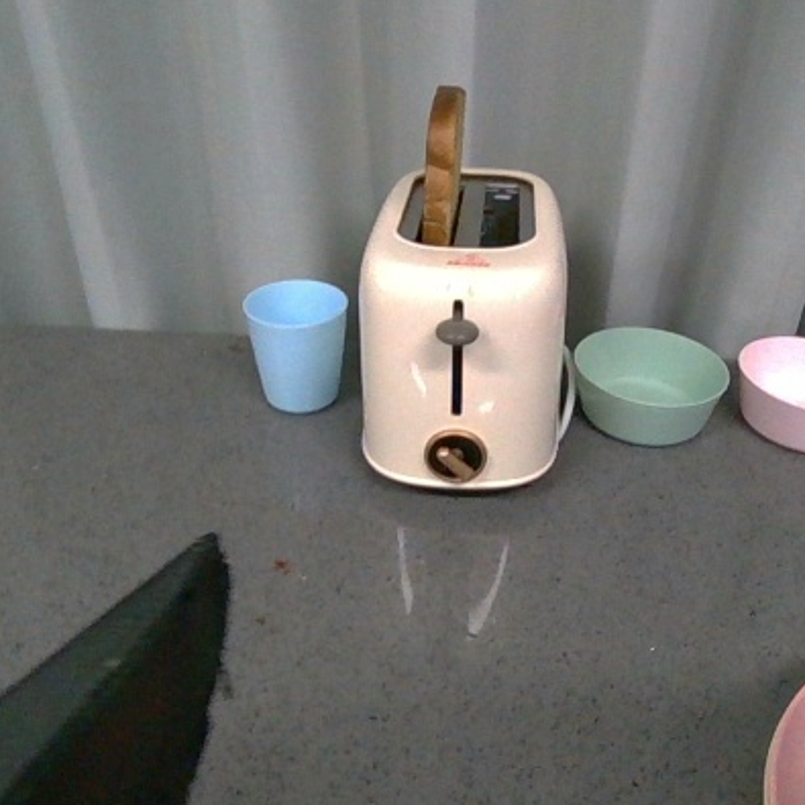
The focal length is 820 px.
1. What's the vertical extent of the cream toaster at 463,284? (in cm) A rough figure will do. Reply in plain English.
It's 18 cm tall.
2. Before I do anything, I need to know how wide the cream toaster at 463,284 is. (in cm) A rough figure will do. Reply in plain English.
About 12 cm.
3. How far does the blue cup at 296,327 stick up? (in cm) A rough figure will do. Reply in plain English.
Its top is 8 cm up.
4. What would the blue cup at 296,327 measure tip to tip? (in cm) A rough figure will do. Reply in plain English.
I'd put the blue cup at 296,327 at 11 cm.
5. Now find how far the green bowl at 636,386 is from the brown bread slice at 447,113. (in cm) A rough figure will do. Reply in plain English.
That's roughly 29 cm.
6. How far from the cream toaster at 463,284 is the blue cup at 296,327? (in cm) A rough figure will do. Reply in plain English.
Around 17 cm.
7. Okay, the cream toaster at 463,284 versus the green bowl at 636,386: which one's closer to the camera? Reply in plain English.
The cream toaster is the nearer one.
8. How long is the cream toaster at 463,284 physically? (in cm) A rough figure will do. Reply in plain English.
Roughly 26 cm at its longest.
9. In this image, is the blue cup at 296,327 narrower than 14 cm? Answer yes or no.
yes
